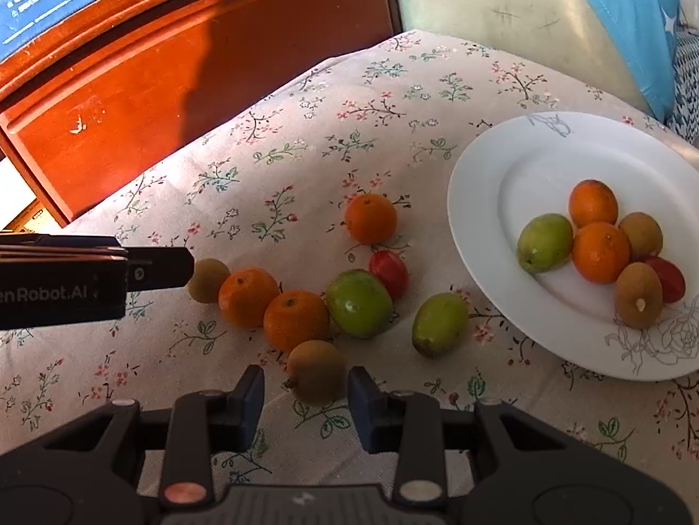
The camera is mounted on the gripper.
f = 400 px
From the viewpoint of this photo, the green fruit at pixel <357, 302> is 181 mm away.
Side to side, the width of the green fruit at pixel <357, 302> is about 29 mm.
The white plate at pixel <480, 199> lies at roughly 214 mm from the camera.
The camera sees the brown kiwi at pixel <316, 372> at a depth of 166 mm.
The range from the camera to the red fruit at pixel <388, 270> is 198 mm.
